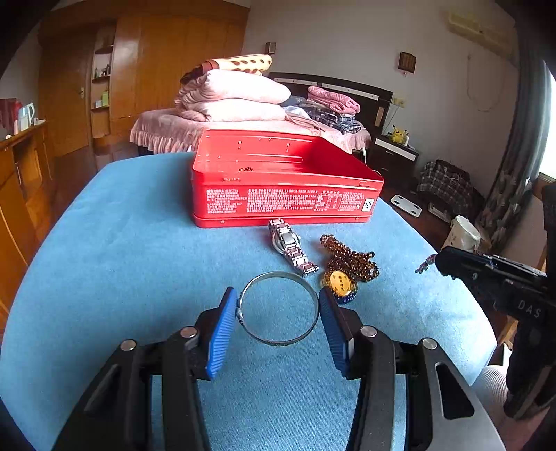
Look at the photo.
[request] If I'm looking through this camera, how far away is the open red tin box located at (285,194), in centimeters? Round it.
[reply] 23 cm
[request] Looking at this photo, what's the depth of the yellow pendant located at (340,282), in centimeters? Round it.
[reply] 19 cm
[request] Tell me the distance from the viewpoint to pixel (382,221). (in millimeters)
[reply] 309 mm
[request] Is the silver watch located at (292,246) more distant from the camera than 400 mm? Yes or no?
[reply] no
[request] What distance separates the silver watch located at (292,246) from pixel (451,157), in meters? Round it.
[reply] 2.48 m
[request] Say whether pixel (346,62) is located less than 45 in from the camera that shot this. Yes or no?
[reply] no
